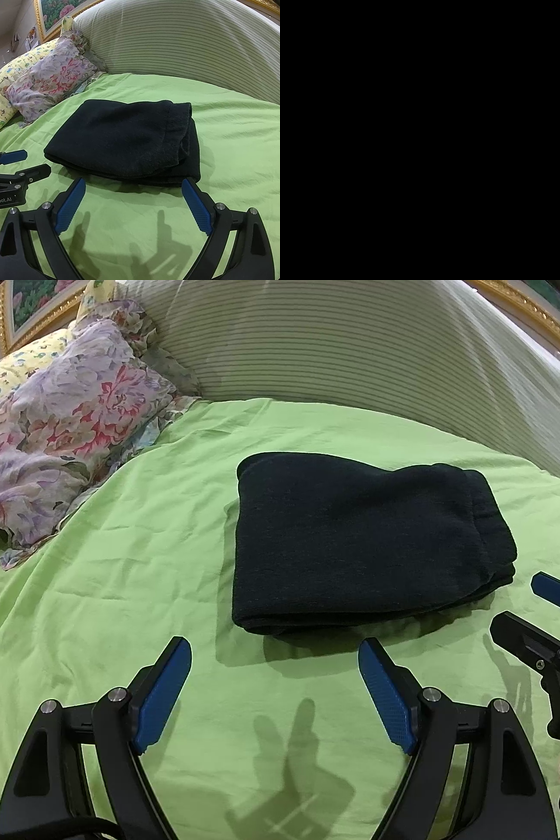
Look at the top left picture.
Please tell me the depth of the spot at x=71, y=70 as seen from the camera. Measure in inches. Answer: 16.5 inches.
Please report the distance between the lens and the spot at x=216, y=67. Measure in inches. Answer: 11.6 inches from the camera.
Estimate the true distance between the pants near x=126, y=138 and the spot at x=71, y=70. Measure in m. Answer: Close to 0.439 meters.
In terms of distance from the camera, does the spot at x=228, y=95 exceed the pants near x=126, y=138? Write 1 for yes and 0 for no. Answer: 1
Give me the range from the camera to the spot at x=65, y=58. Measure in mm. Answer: Maybe 395 millimeters.
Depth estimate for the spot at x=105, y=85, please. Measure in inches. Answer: The depth is 16.5 inches.
